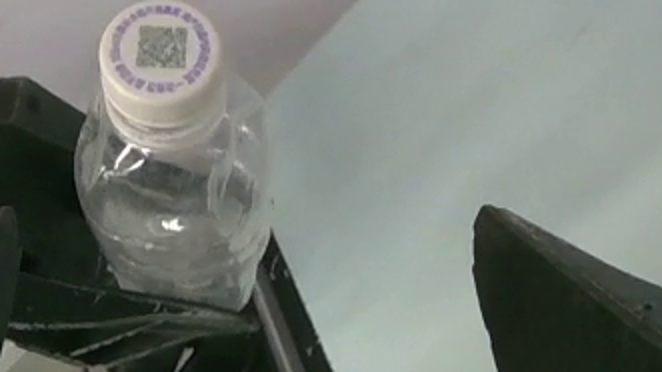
- If this photo were placed immediately to the left of another photo, would the labelled bottle seen at (173, 147) be closer to the join than to this photo's outer edge?
A. no B. yes
- A.
- Is it false that the labelled bottle seen at (173, 147) sits right of the photo's centre?
A. no B. yes
- B.
- If every pixel's x were replaced by width minus x, which side would the white cap seen at (159, 49) land on, right or left?
A. right B. left
- A.
- If you crop this photo a little at a time from the top edge, which of the white cap seen at (159, 49) or the labelled bottle seen at (173, 147) gets cut off first?
A. the white cap B. the labelled bottle
- A.
- Does hugging the right side of the frame give more or less clearance from the white cap seen at (159, 49) than hugging the left side?
A. more B. less
- A.
